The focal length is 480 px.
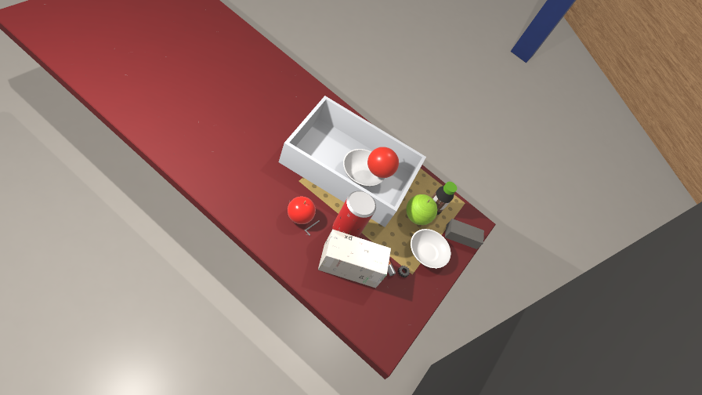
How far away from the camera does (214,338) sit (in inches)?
67.66

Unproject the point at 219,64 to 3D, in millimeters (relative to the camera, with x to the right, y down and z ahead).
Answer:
(-348, -352, 1280)

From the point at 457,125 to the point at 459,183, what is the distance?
0.418 metres

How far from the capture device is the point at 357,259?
1001mm

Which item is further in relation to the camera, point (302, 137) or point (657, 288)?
point (302, 137)

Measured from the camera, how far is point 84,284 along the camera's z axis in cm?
168.7

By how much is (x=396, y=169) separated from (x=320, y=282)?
0.328 m

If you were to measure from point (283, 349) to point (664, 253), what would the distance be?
1.282 meters

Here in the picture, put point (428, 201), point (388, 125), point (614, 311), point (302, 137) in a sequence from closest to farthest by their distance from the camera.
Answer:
point (614, 311) < point (428, 201) < point (302, 137) < point (388, 125)

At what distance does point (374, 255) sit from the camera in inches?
40.11

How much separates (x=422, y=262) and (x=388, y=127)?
1523mm

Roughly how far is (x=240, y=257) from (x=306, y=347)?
1.430 feet

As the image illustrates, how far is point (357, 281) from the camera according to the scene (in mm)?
1050

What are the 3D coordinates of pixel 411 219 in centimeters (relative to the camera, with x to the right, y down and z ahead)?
(14.6, 5.4, 116.0)

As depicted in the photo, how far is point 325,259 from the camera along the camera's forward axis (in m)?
0.999

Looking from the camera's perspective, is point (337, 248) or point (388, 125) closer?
point (337, 248)

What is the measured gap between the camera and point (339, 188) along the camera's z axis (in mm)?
1129

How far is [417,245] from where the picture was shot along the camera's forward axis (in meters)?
1.147

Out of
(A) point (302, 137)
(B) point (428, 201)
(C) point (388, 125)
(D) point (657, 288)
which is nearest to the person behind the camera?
(D) point (657, 288)

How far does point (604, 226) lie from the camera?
2.635 m

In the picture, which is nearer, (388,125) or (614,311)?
(614,311)

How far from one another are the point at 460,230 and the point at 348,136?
0.376 metres

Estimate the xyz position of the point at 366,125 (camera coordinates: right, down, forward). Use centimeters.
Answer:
(3.9, -18.1, 122.2)
